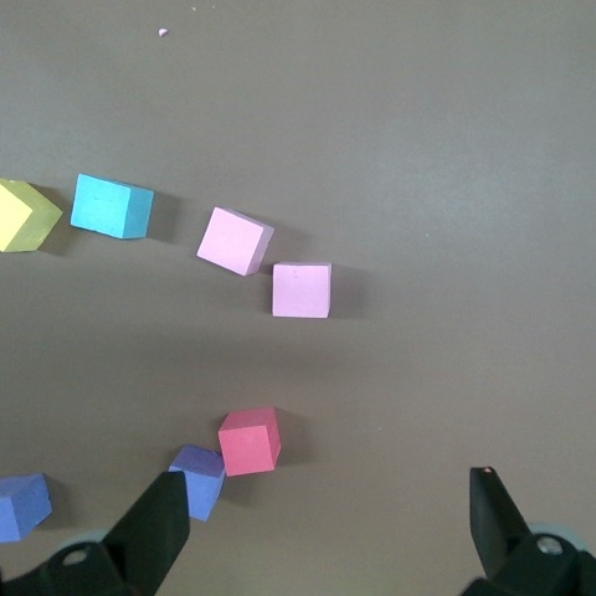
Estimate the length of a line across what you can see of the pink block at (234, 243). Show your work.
Actual size ≈ 6.1 cm
Opposite edges: (225, 267), (245, 216)
Size in the image = √((245 − 225)² + (267 − 216)²) = 55 px
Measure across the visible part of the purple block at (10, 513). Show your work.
Actual size ≈ 8.2 cm
Opposite edges: (2, 480), (17, 540)
Size in the image = √((17 − 2)² + (540 − 480)²) = 62 px
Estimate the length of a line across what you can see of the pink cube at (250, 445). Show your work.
Actual size ≈ 8.1 cm
Opposite edges: (245, 410), (254, 472)
Size in the image = √((254 − 245)² + (472 − 410)²) = 63 px
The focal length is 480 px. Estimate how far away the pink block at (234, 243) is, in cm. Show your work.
Distance from the camera = focal length × actual size ÷ size in the image = 480 × 6.1 ÷ 55 = 53.2 cm
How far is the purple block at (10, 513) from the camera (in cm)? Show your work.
Distance from the camera = focal length × actual size ÷ size in the image = 480 × 8.2 ÷ 62 = 63.5 cm
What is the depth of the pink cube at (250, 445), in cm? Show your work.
Distance from the camera = focal length × actual size ÷ size in the image = 480 × 8.1 ÷ 63 = 61.7 cm
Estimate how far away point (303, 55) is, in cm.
56.2
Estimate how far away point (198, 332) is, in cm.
61.6
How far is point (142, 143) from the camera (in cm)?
58.2
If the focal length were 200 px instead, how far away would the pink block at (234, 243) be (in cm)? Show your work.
Distance from the camera = focal length × actual size ÷ size in the image = 200 × 6.1 ÷ 55 = 22.2 cm
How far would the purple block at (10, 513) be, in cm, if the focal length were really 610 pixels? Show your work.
Distance from the camera = focal length × actual size ÷ size in the image = 610 × 8.2 ÷ 62 = 80.7 cm
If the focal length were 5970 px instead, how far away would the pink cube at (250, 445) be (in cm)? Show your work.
Distance from the camera = focal length × actual size ÷ size in the image = 5970 × 8.1 ÷ 63 = 767.6 cm
